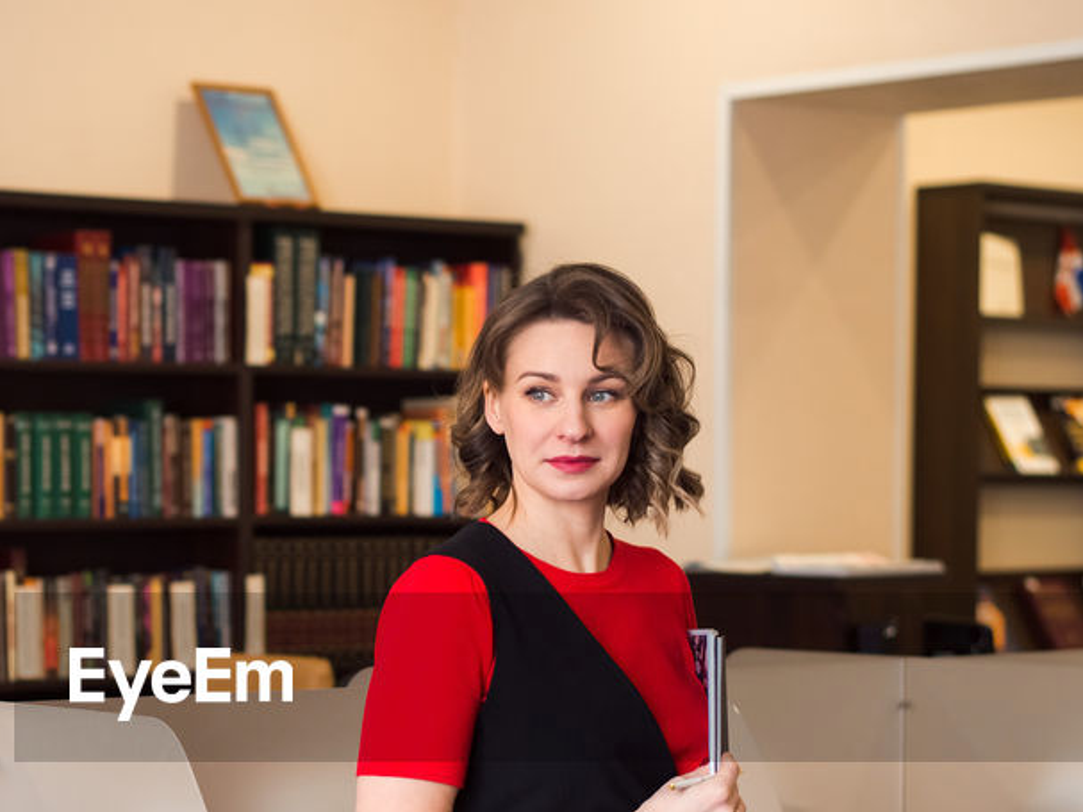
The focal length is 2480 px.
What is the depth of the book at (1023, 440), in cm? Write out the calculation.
Edges: (1000, 394), (1041, 476)
Actual size ≈ 26.0 cm
Size in the image = √((1041 - 1000)² + (476 - 394)²) = 92 px
Distance from the camera = focal length × actual size / size in the image = 2480 × 26.0 / 92 = 700.9 cm
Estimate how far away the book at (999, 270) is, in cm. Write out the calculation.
Edges: (1001, 235), (1001, 318)
Actual size ≈ 23.3 cm
Size in the image = 318 - 235 = 83 px
Distance from the camera = focal length × actual size / size in the image = 2480 × 23.3 / 83 = 696.2 cm
